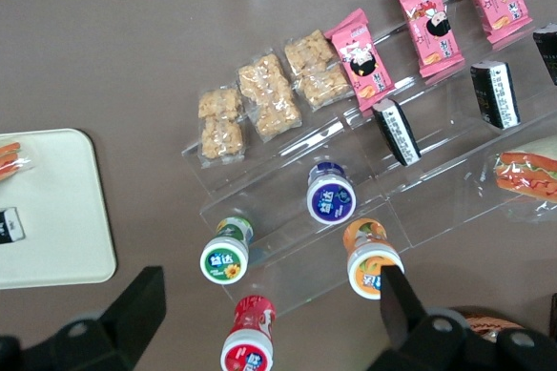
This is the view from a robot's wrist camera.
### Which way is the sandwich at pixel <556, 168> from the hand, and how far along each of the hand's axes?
The three-part move needed to put the fingertips on the sandwich at pixel <556, 168> is 26.0 cm right, 0.3 cm up and 20.3 cm forward.

